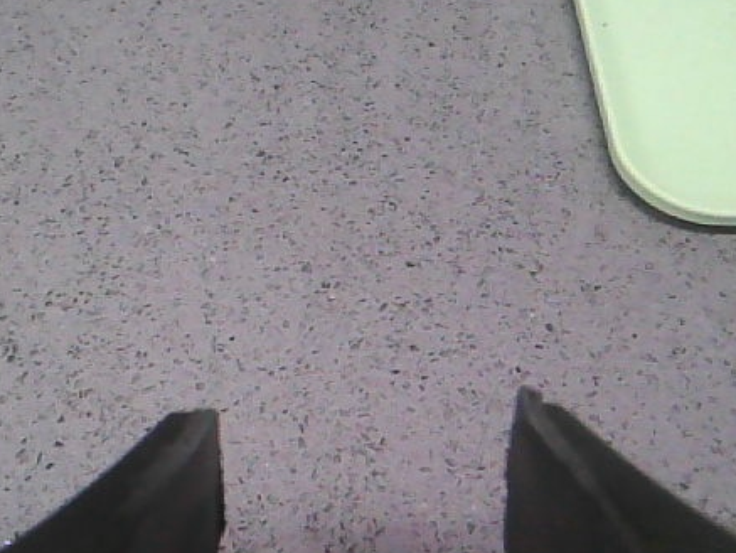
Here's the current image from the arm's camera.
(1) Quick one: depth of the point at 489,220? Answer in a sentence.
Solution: From the lens, the point at 489,220 is about 0.308 m away.
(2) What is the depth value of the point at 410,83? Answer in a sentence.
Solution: From where the picture was taken, the point at 410,83 is about 0.346 m away.
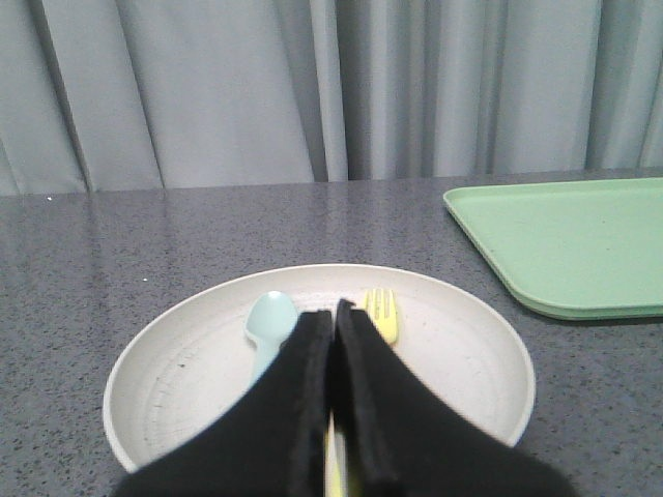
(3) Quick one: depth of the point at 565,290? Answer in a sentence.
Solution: From the lens, the point at 565,290 is about 0.352 m away.
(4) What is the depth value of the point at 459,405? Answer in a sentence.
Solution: From where the picture was taken, the point at 459,405 is about 0.247 m away.
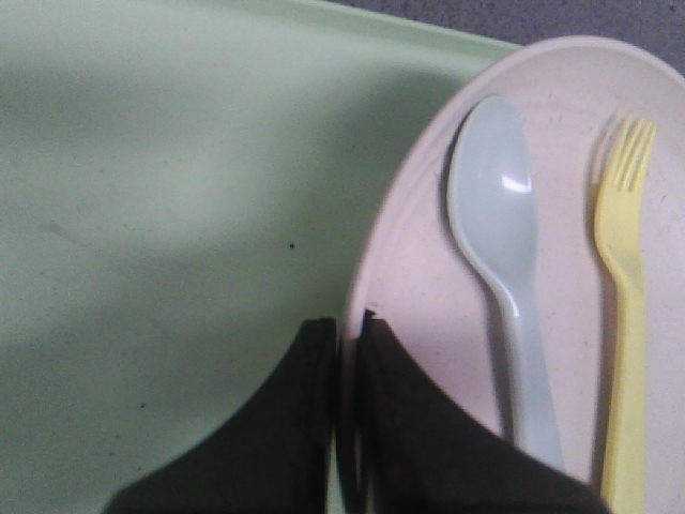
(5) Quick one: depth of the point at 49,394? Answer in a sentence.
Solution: From the lens, the point at 49,394 is about 0.141 m away.
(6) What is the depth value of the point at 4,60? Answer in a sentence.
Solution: From where the picture was taken, the point at 4,60 is about 0.149 m away.
